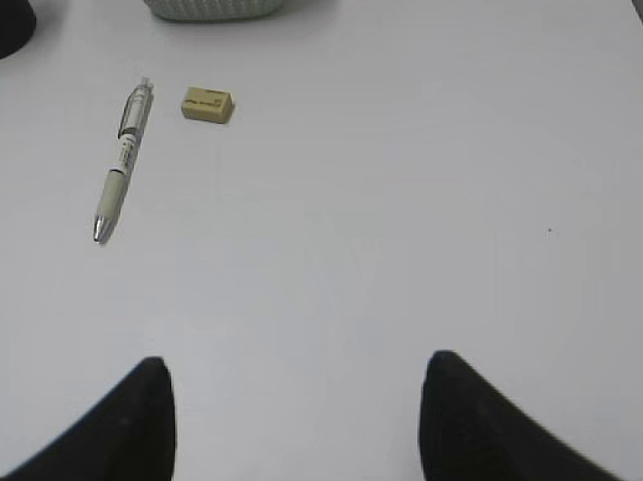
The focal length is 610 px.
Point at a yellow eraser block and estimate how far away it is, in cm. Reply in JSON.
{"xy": [205, 104], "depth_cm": 43.1}
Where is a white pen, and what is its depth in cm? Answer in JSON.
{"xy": [138, 104], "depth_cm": 44.8}
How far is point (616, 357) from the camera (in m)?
0.33
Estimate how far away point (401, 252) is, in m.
0.37
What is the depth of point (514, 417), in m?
0.09
